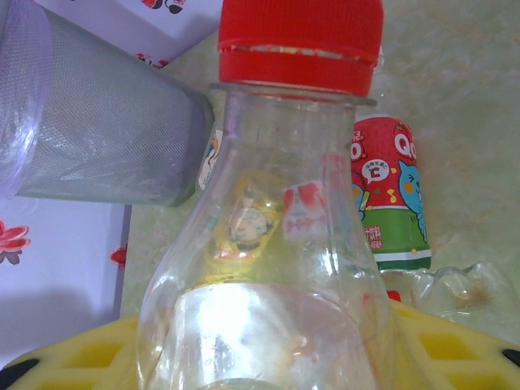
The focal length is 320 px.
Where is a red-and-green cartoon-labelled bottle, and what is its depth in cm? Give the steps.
Pixel: (385, 172)
Opposite edges: (376, 117), (399, 268)
Size in pixels = √((399 − 376)² + (268 − 117)²) = 153 px
Real size ≈ 12.0 cm
Distance = focal length × real size / size in pixels = 320 × 12.0 / 153 = 25.1 cm
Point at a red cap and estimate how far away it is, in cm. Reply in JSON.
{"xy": [329, 38], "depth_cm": 7.2}
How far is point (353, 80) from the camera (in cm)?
7.7
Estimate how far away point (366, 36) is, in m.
0.075
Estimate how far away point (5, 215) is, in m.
0.579
